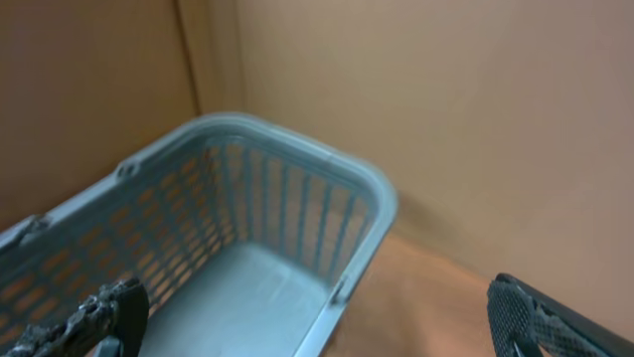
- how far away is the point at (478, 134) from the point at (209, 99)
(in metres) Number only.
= 0.450
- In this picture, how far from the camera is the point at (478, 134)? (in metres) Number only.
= 0.460
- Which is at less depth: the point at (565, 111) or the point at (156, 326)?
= point at (565, 111)
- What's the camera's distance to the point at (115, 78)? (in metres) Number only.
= 0.432
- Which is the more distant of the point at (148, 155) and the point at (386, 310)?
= point at (386, 310)
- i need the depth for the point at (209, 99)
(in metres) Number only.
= 0.591
